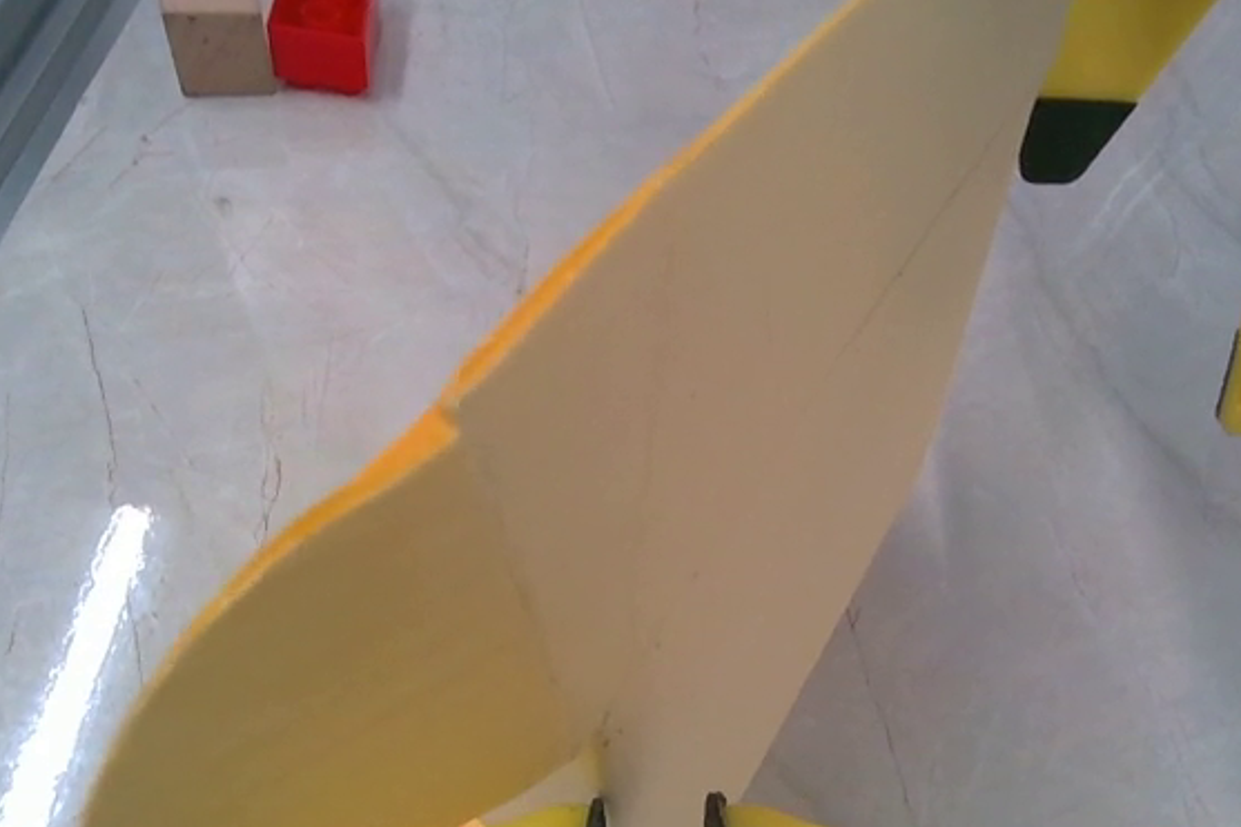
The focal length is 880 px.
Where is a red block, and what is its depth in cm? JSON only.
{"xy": [326, 36], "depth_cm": 29.3}
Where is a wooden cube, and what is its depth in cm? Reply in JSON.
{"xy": [219, 36], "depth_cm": 28.4}
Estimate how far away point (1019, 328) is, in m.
0.33
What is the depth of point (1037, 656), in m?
0.26
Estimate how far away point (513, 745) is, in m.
0.08
